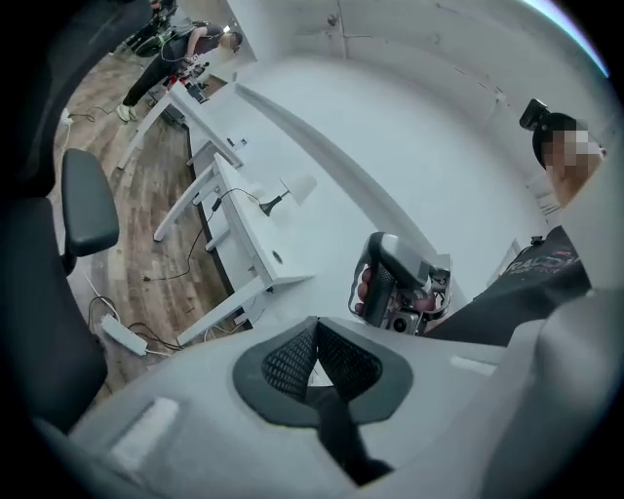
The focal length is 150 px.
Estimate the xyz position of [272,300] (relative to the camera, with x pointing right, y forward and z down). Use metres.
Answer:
(-0.305, 1.023, 0.412)

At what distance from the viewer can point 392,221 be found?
0.97 metres

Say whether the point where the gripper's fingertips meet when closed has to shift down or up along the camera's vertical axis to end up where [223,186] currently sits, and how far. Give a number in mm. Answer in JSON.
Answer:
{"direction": "up", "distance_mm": 321}

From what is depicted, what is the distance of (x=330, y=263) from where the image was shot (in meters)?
1.00

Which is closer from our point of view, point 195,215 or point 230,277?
point 230,277

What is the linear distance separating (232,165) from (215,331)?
4.998 ft

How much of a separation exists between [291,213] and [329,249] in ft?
1.36

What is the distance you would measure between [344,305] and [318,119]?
5.136 ft

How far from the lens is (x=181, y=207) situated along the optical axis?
2.351 feet

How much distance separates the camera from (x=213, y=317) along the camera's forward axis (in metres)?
0.48

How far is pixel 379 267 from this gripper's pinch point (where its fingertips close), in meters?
0.08

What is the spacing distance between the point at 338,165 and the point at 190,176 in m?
1.95

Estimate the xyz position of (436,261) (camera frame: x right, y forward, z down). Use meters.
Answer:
(0.179, 0.179, 0.025)

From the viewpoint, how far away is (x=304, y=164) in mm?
1209

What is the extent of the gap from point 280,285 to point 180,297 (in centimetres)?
67.7

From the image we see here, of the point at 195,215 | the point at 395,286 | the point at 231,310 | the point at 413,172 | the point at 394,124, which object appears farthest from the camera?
the point at 195,215

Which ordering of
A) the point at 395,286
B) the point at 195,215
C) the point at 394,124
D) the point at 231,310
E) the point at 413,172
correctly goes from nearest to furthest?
the point at 395,286, the point at 231,310, the point at 413,172, the point at 394,124, the point at 195,215

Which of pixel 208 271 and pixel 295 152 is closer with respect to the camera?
pixel 208 271

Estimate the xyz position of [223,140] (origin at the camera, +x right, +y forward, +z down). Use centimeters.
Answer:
(-87.5, 112.0, -101.0)

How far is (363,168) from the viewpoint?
91.6 centimetres

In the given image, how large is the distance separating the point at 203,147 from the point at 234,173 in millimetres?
1721

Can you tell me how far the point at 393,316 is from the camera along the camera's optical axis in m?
0.16

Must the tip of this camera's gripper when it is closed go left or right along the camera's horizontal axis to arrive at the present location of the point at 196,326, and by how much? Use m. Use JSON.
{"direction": "left", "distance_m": 0.516}

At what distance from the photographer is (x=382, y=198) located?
951mm

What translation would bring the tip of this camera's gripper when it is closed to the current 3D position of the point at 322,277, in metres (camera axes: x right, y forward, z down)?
(0.048, 0.887, 0.171)

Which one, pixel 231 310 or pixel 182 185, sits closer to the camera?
pixel 231 310

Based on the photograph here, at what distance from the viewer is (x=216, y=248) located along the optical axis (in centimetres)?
122.5
